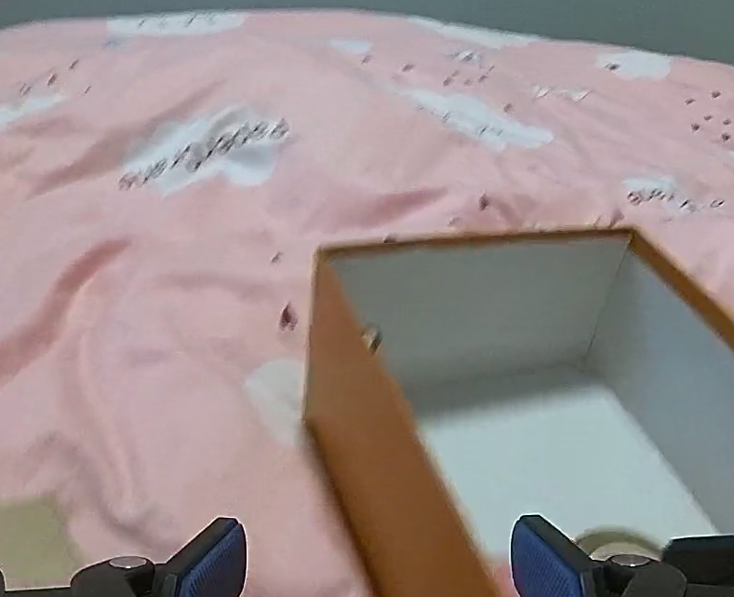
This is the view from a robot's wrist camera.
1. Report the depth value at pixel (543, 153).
79.2 centimetres.
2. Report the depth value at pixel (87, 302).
42.8 centimetres.
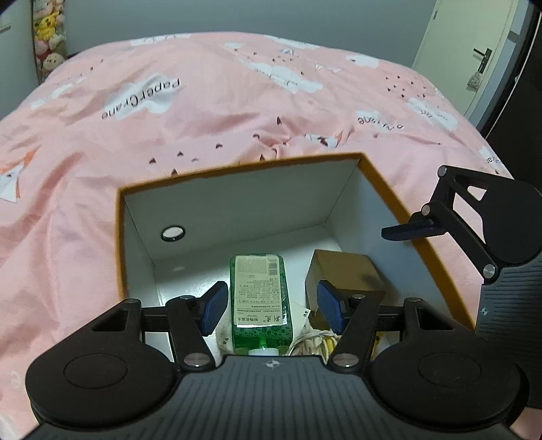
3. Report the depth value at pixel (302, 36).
154.6 centimetres.
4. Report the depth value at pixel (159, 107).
38.0 centimetres.
